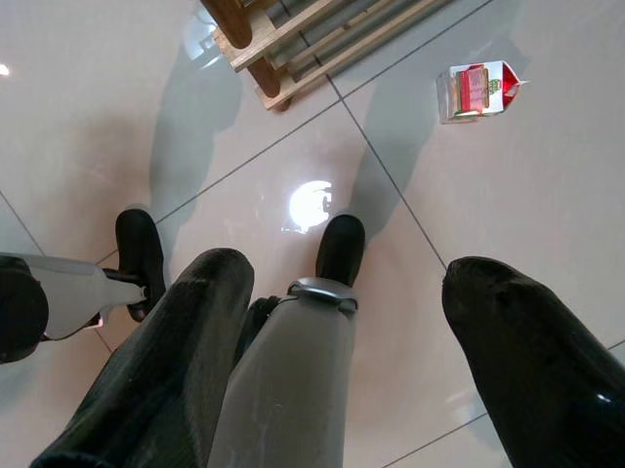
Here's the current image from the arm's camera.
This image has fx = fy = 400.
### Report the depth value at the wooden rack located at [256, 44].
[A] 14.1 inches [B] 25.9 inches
[A] 14.1 inches

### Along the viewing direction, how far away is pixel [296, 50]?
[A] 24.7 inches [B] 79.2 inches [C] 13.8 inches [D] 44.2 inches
[A] 24.7 inches

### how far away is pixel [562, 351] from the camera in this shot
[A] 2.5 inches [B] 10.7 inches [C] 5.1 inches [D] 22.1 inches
[A] 2.5 inches

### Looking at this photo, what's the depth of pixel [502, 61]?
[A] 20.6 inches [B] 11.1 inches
[A] 20.6 inches

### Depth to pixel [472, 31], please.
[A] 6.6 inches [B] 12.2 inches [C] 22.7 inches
[C] 22.7 inches

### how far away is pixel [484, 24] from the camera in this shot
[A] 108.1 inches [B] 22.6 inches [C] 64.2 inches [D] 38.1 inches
[B] 22.6 inches

